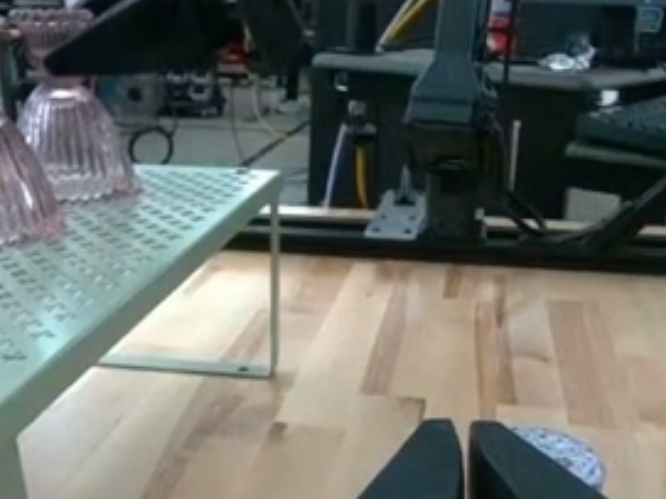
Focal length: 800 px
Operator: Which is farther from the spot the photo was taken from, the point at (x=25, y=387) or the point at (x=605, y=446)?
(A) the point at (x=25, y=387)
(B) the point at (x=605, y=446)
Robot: (B)
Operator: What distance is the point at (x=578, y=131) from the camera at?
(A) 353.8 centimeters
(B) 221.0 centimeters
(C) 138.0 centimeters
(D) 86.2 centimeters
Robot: (D)
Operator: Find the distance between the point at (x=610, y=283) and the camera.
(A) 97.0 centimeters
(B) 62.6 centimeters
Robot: (B)
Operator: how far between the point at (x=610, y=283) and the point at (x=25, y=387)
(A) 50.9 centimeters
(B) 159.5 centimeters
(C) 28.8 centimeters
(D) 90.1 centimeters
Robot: (A)
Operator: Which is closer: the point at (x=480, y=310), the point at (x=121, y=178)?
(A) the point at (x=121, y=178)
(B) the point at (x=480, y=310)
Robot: (A)
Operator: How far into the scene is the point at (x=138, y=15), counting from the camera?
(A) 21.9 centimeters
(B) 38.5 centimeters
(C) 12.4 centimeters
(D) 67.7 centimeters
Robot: (B)
